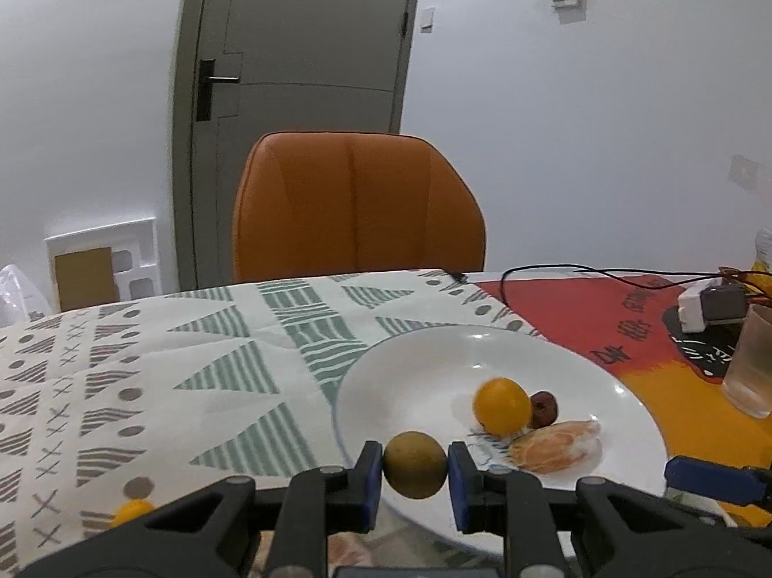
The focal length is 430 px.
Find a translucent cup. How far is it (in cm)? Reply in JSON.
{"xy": [771, 351], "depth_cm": 31.4}
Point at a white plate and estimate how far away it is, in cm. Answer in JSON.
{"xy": [419, 380], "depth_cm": 30.0}
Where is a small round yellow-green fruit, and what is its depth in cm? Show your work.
Pixel: (413, 458)
Endpoints: (415, 431), (415, 498)
Apparent span = 498 - 431 = 67 px
Actual span ~ 2.2 cm
Depth = focal length * actual span / apparent span = 430 * 2.2 / 67 = 14.1 cm
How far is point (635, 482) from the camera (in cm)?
22.3
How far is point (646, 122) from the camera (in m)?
0.705
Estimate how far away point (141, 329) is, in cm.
33.5
